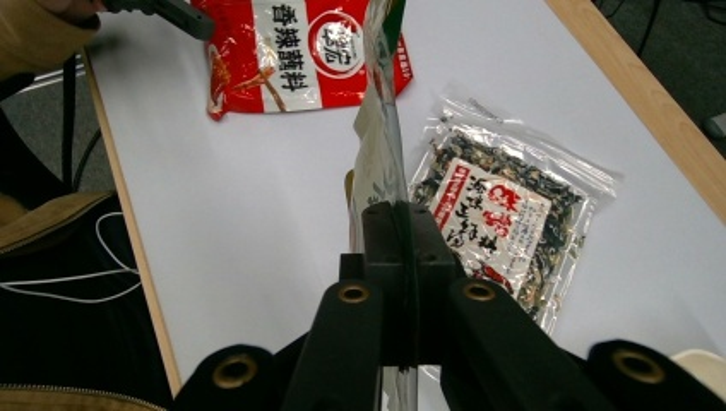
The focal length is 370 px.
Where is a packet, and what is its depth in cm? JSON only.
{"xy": [512, 194], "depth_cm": 34.1}
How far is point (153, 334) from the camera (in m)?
0.366
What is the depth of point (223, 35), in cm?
38.0
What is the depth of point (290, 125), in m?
0.375
